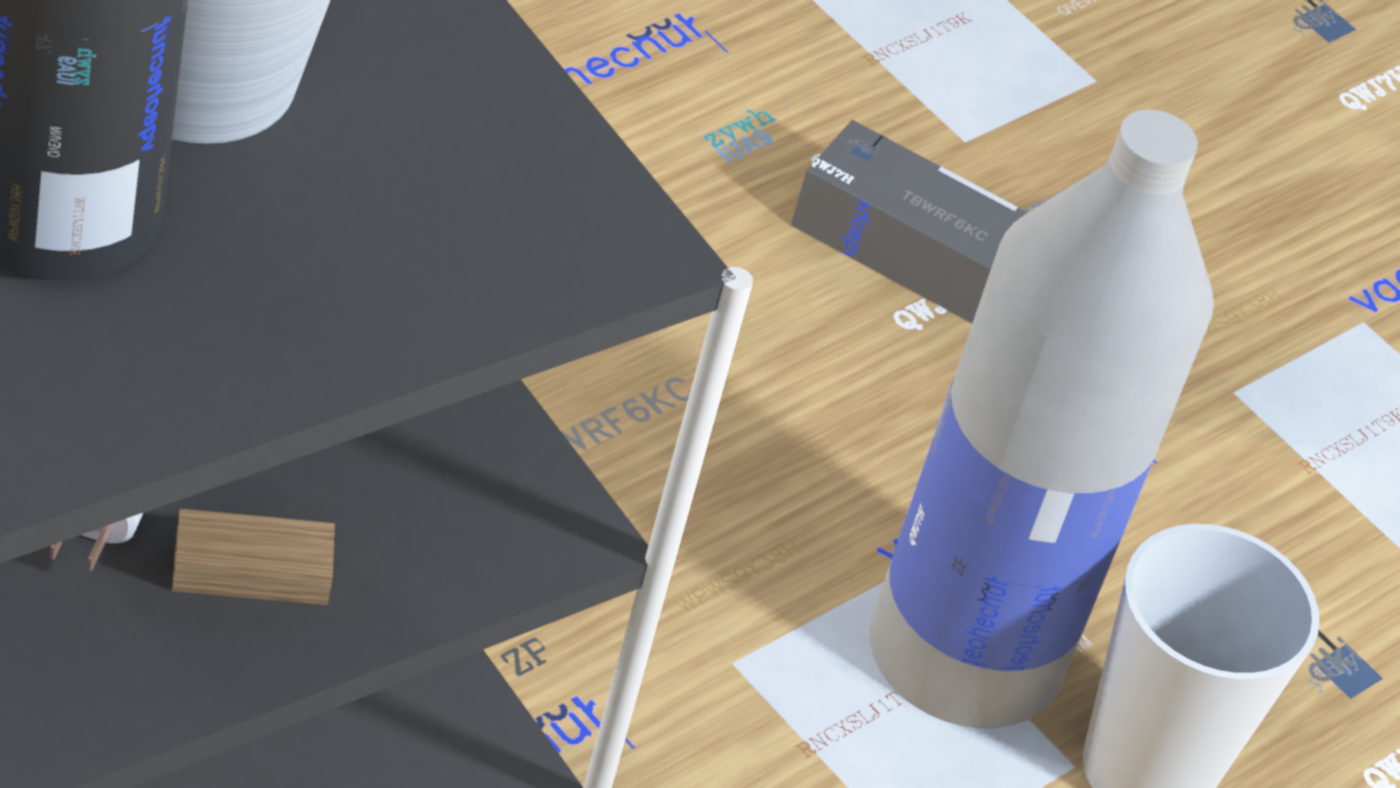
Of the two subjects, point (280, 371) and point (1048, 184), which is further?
point (1048, 184)

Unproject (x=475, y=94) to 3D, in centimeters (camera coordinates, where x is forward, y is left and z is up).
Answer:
(122.4, 7.2, 9.6)

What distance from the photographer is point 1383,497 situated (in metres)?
1.779

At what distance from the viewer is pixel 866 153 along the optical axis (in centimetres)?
181.7

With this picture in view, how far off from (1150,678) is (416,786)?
0.336m

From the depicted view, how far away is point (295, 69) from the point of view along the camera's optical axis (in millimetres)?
1181

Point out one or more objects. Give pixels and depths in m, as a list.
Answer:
- block [253,557]: 1.237 m
- cup [1212,624]: 1.616 m

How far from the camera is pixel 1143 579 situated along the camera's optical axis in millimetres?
1587

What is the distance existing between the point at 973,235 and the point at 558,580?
56.4 centimetres

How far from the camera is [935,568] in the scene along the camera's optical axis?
158.7cm

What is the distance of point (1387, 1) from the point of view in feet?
6.669

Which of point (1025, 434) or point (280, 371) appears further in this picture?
point (1025, 434)

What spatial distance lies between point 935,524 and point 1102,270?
0.538 ft

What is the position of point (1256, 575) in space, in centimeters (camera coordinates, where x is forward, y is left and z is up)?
(159.2, -23.2, -7.6)

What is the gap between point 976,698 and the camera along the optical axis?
1.624m

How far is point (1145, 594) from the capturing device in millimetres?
1597

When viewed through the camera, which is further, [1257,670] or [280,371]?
[1257,670]

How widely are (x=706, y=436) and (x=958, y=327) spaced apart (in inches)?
22.86
